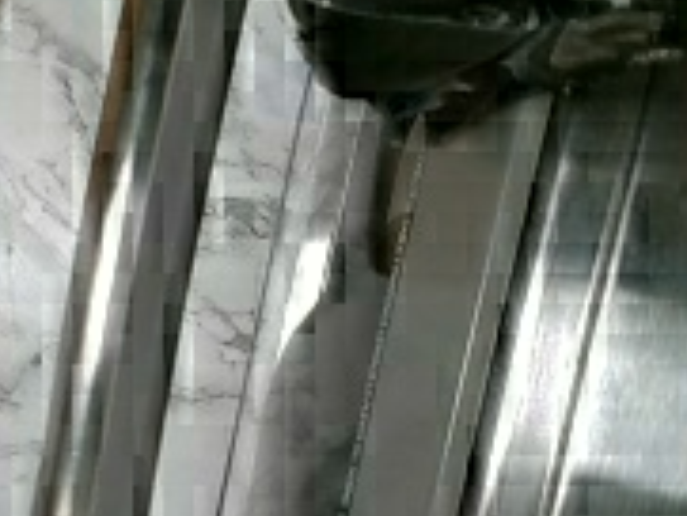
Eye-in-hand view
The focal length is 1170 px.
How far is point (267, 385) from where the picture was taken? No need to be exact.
Maybe 38 cm.
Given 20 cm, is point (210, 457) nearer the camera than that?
no
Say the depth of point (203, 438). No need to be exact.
Somewhere near 38 cm.
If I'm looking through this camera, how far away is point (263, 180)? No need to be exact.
The camera is 38 cm from point (263, 180).
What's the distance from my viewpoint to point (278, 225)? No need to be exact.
Close to 38 cm.
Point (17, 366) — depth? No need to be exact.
About 38 cm from the camera.
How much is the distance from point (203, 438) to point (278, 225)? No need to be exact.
I'd say 7 cm.
